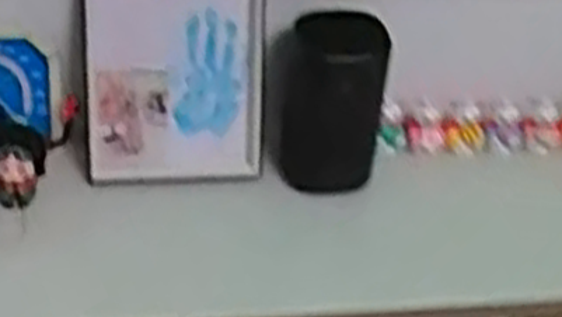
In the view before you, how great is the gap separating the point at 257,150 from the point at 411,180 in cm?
21.8

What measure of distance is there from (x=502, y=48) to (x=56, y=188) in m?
0.615

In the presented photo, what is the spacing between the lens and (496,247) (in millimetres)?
1541

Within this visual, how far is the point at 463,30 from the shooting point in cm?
146.8

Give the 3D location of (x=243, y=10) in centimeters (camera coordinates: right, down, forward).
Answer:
(-4.8, -18.6, 140.7)

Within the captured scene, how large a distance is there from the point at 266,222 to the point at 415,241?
0.205 m

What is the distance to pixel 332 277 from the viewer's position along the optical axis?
152.4 centimetres

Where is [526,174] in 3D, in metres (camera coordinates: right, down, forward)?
(0.337, 0.022, 1.532)

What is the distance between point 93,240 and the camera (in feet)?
4.766

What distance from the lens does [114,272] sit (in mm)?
1474

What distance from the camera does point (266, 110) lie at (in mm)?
1445

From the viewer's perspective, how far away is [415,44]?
1.466 metres

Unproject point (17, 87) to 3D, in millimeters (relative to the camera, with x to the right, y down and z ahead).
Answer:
(-340, -91, 1433)

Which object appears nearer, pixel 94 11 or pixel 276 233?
pixel 94 11

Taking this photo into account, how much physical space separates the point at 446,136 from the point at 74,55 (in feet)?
1.683

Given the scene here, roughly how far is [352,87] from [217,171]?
21.1 centimetres

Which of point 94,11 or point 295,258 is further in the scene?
point 295,258

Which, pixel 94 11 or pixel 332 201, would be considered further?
pixel 332 201

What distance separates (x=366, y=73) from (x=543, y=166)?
0.312m

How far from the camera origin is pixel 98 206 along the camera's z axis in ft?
4.760

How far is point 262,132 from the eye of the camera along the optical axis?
145.4cm
